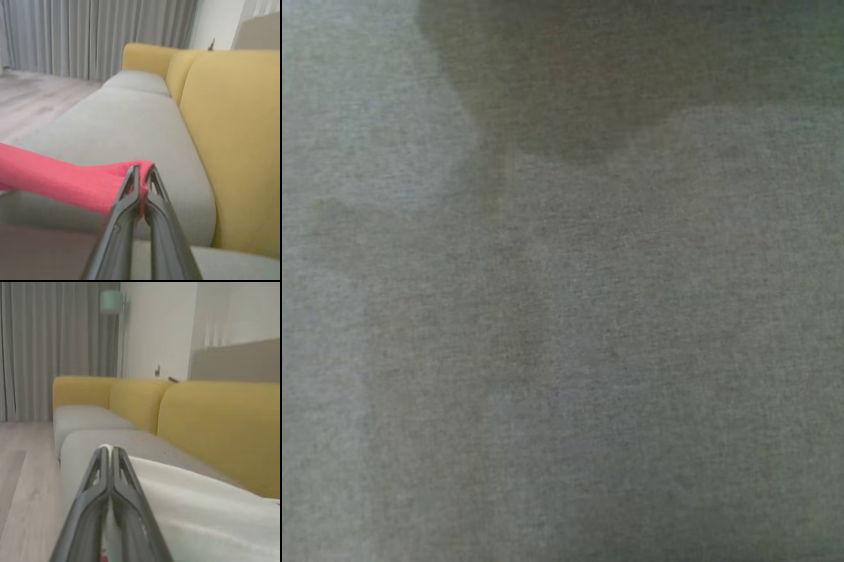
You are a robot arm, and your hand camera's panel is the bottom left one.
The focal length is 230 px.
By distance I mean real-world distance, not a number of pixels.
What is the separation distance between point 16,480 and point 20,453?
1.743 feet

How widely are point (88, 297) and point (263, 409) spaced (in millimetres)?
3092

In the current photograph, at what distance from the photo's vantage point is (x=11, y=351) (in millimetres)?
2925

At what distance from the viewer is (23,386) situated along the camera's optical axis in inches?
119.85

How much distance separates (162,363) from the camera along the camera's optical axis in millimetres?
2142

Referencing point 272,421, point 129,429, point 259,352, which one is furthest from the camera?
point 129,429

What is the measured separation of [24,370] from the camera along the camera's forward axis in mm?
3018

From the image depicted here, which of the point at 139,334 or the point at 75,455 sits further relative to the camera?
the point at 139,334

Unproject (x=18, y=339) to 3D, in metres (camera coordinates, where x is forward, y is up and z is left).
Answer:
(2.933, 1.089, 1.590)

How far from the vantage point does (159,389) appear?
1.566 m

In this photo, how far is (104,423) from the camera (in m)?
1.595

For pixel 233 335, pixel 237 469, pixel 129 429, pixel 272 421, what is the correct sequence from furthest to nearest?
pixel 233 335 > pixel 129 429 > pixel 237 469 > pixel 272 421

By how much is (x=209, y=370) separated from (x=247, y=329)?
1.221ft

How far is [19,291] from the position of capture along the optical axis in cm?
285.5

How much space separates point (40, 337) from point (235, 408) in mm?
2904

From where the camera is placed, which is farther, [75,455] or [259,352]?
[259,352]

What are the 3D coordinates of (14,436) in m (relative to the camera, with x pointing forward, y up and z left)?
(2.312, -0.147, 1.321)

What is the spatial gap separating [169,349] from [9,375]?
7.171 feet

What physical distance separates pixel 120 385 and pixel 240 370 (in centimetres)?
120.5

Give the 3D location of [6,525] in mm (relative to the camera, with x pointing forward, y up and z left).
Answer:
(944, -465, 594)

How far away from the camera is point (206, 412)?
1.083 meters

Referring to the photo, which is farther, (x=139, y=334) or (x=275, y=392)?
(x=139, y=334)

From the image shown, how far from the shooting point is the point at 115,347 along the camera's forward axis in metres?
3.433
